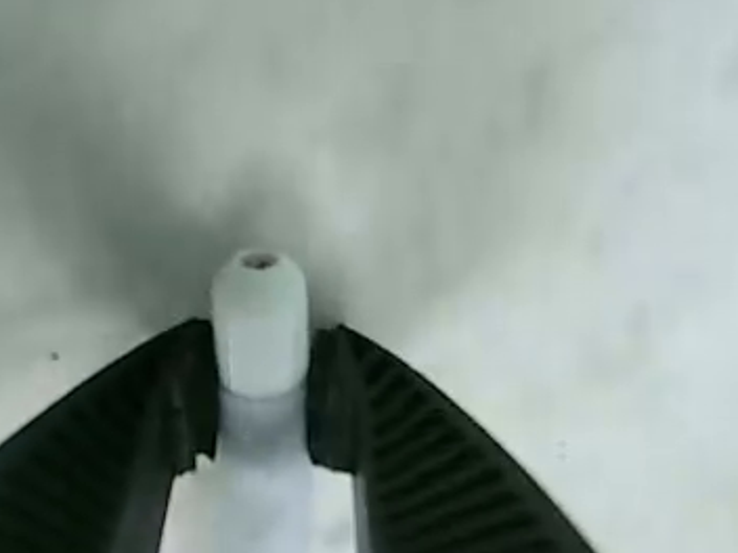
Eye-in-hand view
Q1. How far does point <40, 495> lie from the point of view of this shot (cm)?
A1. Somewhere near 9.8 cm.

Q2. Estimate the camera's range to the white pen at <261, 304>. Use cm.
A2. Somewhere near 12.3 cm.

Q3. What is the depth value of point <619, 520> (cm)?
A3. Roughly 16.7 cm.

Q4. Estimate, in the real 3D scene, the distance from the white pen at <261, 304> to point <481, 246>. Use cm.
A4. Just about 3.6 cm.

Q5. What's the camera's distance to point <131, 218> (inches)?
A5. Point <131, 218> sits about 5.3 in away.

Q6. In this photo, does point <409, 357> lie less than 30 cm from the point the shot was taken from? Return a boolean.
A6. True

